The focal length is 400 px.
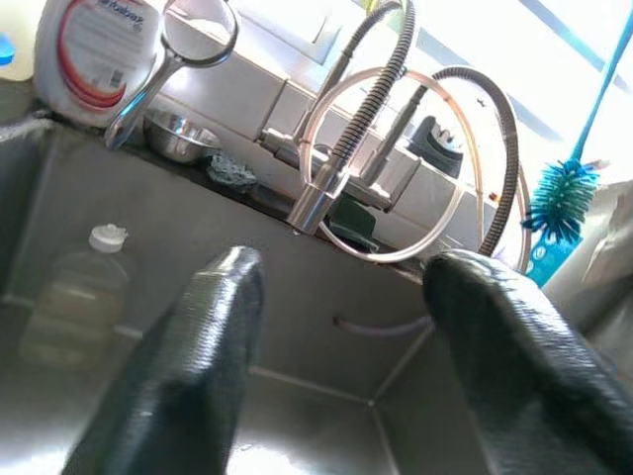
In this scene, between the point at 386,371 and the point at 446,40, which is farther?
the point at 386,371

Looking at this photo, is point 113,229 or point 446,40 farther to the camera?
point 446,40

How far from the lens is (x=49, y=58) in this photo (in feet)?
1.16

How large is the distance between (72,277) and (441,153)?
0.49 meters

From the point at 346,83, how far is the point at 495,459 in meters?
0.41

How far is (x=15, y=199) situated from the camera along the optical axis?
358 millimetres

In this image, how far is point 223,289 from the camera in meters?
0.07

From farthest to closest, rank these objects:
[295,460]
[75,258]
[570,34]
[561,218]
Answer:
[570,34] → [295,460] → [561,218] → [75,258]

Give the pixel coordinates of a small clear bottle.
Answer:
(68, 307)

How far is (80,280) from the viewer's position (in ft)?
1.24

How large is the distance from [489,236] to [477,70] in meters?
0.18

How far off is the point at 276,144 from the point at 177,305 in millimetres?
393

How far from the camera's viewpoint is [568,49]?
21.14 inches

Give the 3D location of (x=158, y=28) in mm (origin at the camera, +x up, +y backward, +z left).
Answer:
(203, -379, 160)

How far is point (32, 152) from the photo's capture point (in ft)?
1.15

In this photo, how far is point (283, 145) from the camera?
44.4 cm

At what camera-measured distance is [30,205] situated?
15.48 inches

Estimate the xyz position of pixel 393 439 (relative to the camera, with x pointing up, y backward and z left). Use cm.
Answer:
(-28.7, -54.7, -10.0)
